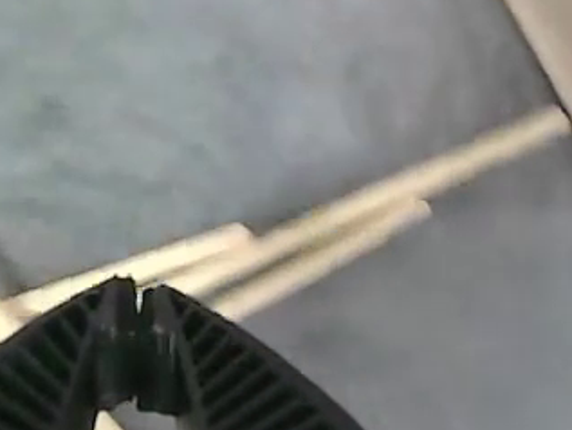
closer one? the spot at column 65, row 420 / the spot at column 536, row 98 Answer: spot at column 65, row 420
closer one? the spot at column 370, row 427 / the spot at column 38, row 194 Answer: spot at column 38, row 194
closer one? the spot at column 515, row 282 / the spot at column 94, row 261 Answer: spot at column 94, row 261
What is the direct line distance between the spot at column 65, row 420 and the spot at column 515, row 282 (centimetres)? A rough figure will do. Answer: 16
In this image, is the spot at column 35, row 333 over 6 cm away from the camera? Answer: yep
